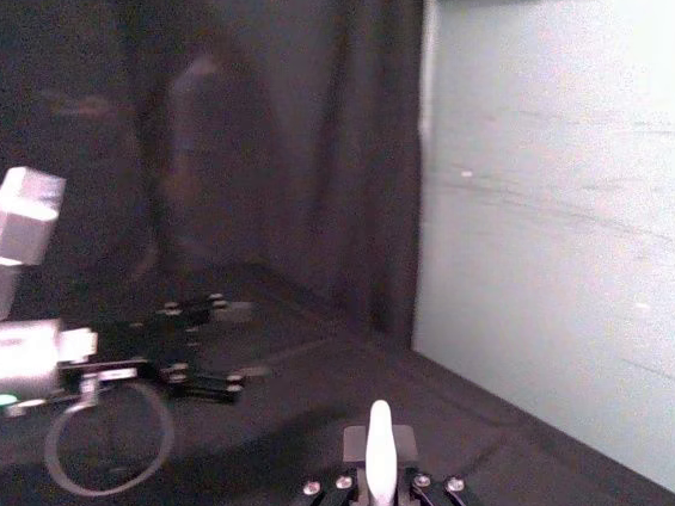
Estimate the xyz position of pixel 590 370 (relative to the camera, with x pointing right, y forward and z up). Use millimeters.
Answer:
(403, 732, -187)

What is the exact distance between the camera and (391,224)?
92.0 cm

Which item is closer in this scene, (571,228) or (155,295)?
(571,228)

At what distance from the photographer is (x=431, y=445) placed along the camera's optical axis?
43.8cm

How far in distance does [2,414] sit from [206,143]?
19.38 inches

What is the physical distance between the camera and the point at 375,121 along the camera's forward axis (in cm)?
86.3

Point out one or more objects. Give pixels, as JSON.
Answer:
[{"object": "handle", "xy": [379, 452]}]

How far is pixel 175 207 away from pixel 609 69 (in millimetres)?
695

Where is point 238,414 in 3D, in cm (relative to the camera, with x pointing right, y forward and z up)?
(-10.2, 48.0, -16.7)

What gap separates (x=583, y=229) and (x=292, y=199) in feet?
1.635

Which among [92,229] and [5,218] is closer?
[5,218]

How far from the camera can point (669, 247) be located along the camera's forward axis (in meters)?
0.618

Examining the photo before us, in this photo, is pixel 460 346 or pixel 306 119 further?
pixel 460 346

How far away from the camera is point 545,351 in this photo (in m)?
0.789

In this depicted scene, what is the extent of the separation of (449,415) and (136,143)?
2.009 ft

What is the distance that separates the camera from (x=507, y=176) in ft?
2.576

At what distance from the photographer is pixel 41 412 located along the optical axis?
1.553ft

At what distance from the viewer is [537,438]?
1.455 ft
